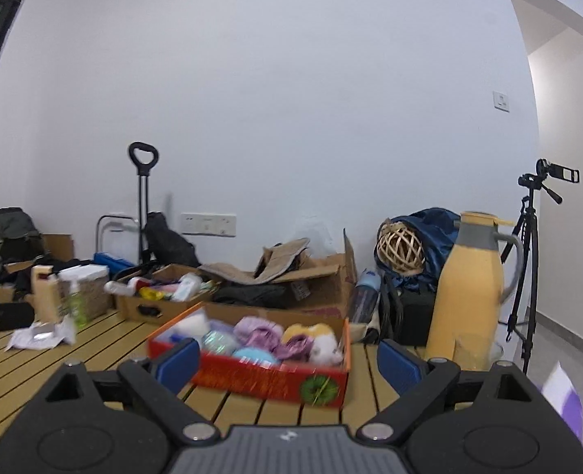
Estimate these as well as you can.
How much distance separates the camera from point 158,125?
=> 1.230 meters
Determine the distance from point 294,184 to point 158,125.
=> 0.691 meters
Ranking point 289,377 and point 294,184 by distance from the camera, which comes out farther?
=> point 294,184
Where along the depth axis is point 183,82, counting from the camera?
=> 1.199 meters
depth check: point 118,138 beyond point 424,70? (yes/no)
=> yes
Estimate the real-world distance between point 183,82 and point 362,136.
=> 0.824 meters
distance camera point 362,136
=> 1.129 meters
